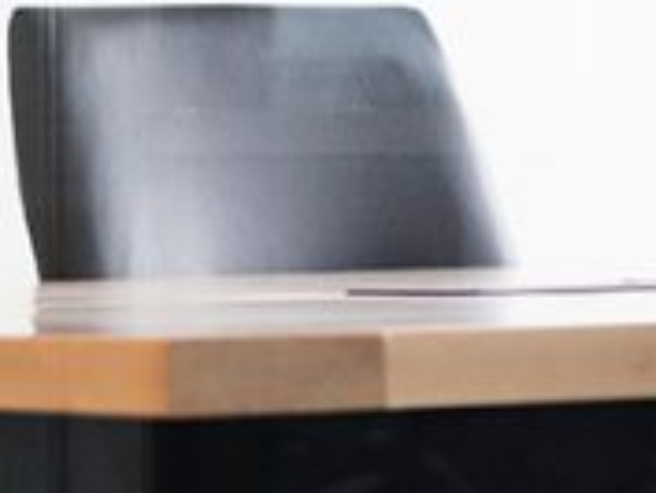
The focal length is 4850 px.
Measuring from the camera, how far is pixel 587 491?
2.22 meters

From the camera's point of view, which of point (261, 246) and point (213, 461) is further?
point (261, 246)

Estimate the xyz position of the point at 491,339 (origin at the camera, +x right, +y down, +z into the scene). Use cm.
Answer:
(6, 3, 184)

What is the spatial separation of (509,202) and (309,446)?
132 cm

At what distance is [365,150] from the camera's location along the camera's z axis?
335cm

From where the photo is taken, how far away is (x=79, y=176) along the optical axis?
324 centimetres

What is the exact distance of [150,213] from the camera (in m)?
3.23

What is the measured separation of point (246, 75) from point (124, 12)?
10 centimetres

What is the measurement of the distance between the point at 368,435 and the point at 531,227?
1.22 m

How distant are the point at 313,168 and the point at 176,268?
0.50 ft

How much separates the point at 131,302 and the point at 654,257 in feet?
2.60

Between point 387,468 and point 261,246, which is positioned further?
point 261,246

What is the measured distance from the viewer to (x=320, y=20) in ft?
11.4

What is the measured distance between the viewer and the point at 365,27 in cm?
339

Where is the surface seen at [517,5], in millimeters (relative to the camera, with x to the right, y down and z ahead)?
(173, -222, 4509)

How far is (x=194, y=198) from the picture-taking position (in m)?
3.26

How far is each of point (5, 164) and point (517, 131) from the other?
60 centimetres

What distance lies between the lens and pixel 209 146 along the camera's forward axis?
10.8 feet

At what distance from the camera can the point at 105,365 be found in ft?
5.79

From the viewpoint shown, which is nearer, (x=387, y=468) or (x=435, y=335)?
(x=435, y=335)

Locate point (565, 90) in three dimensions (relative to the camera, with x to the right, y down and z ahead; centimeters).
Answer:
(19, -13, 403)

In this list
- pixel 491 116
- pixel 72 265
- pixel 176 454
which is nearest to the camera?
pixel 176 454

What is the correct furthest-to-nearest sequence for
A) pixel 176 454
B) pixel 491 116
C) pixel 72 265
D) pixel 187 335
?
pixel 491 116, pixel 72 265, pixel 176 454, pixel 187 335
